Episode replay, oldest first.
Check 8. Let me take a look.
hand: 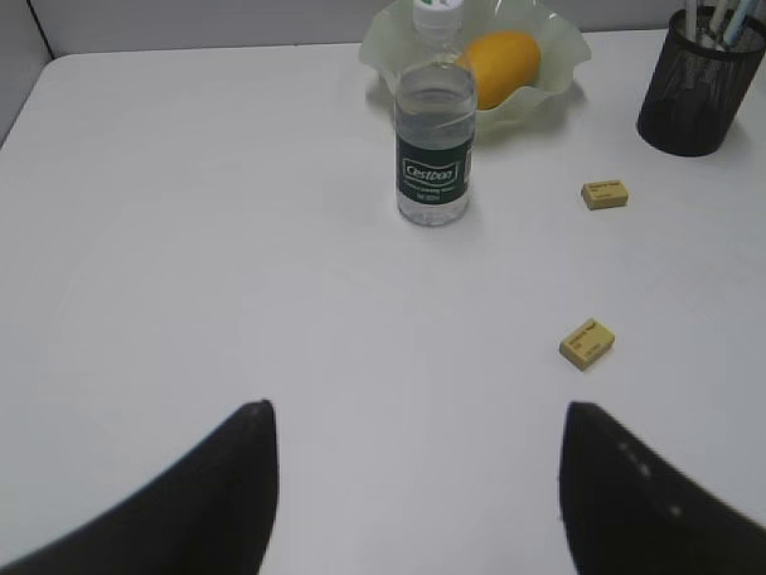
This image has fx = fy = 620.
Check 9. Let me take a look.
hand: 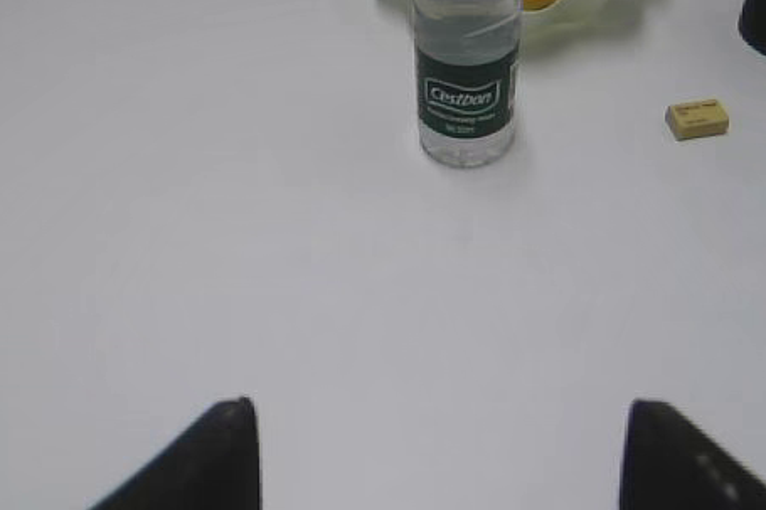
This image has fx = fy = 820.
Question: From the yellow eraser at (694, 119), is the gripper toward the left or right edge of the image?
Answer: left

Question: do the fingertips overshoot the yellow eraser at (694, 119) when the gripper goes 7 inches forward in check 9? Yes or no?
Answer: no

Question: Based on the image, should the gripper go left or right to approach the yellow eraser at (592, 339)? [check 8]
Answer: right

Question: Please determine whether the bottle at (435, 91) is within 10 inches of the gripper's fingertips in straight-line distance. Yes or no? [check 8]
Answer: no

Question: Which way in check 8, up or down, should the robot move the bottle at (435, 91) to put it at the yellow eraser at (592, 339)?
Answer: down

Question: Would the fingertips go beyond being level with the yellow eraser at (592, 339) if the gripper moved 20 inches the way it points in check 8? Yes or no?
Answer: yes

